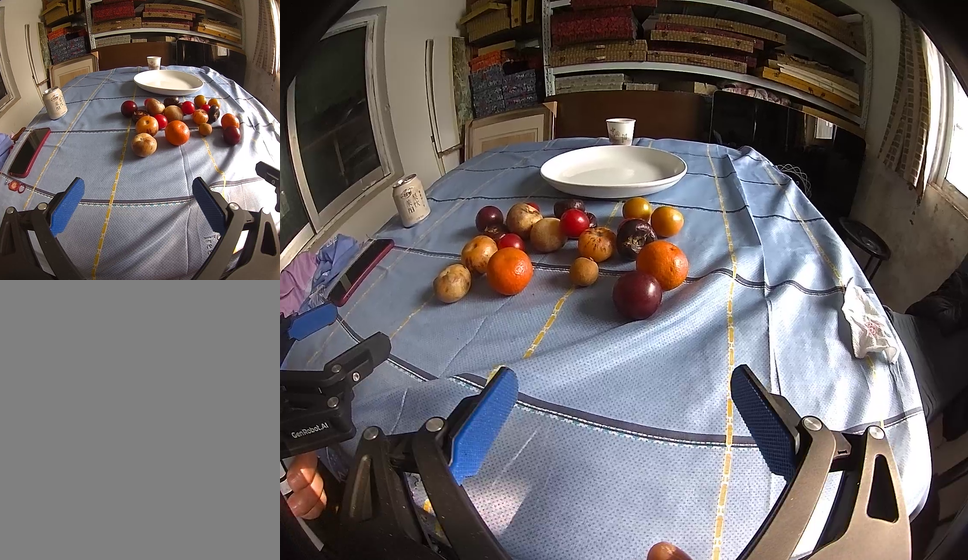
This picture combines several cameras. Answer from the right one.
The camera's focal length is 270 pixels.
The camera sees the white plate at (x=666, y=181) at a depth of 35.9 centimetres.
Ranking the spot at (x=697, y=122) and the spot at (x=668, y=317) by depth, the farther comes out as the spot at (x=697, y=122).
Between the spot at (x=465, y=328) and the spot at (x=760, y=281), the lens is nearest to the spot at (x=465, y=328).
